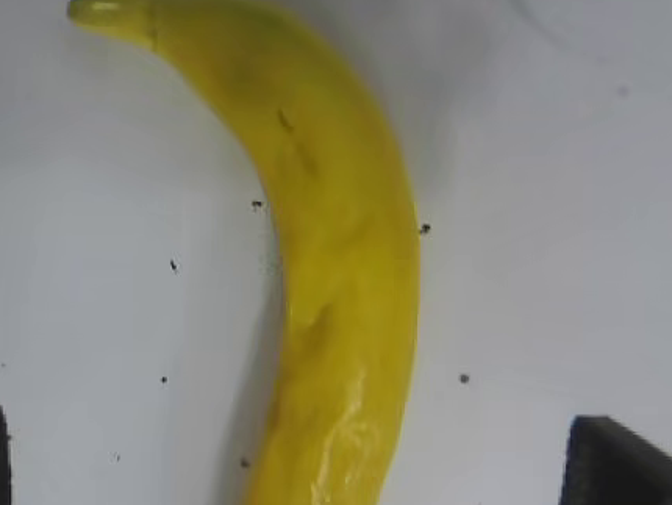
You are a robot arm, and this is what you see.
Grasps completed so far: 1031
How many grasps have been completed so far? 1031 grasps
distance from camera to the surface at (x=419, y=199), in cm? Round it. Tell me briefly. Looks like 23cm.
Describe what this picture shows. A curved yellow banana, possibly a fake one, lies on a pale surface dotted with small dark specks, with dark shapes at the lower left and right edges.
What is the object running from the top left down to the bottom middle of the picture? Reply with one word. Banana
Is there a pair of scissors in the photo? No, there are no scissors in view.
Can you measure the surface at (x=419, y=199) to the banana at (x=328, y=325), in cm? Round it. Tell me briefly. roughly 5cm
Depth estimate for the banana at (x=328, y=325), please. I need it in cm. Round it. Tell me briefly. 20cm, roughly.
